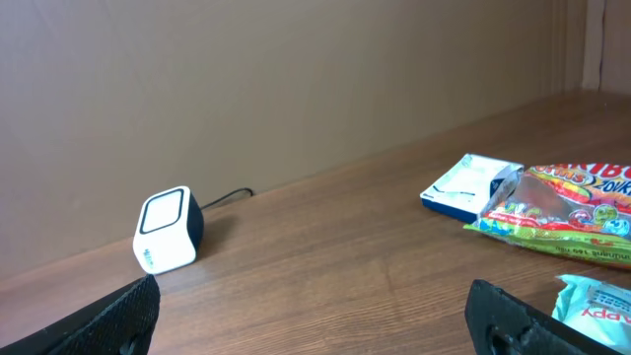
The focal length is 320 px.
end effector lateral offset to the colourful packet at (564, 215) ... Right: 25.3 centimeters
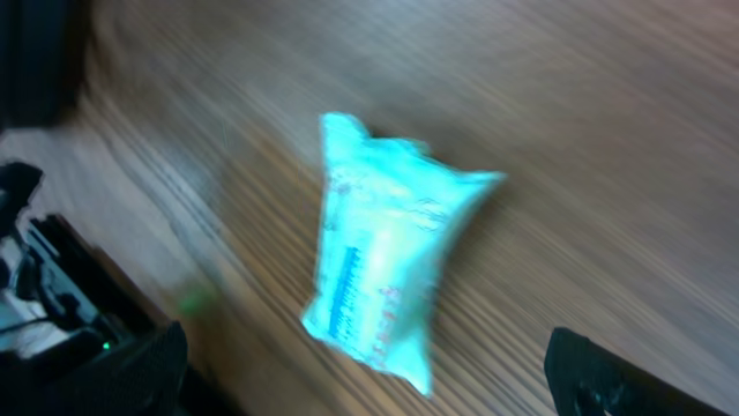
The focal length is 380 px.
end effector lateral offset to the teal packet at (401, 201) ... Right: 1.4 centimeters
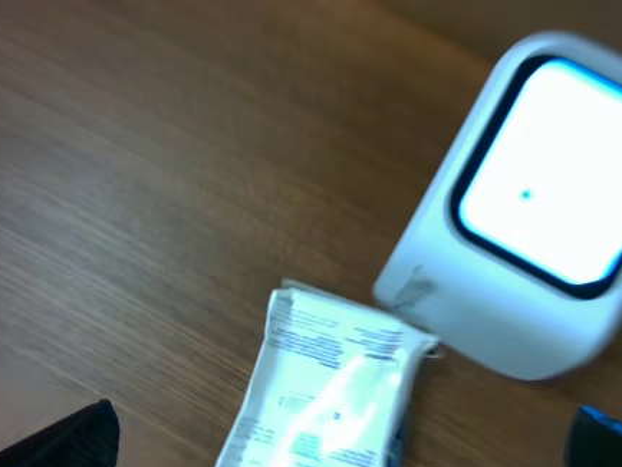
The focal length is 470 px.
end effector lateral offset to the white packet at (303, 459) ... Left: 1.7 centimeters
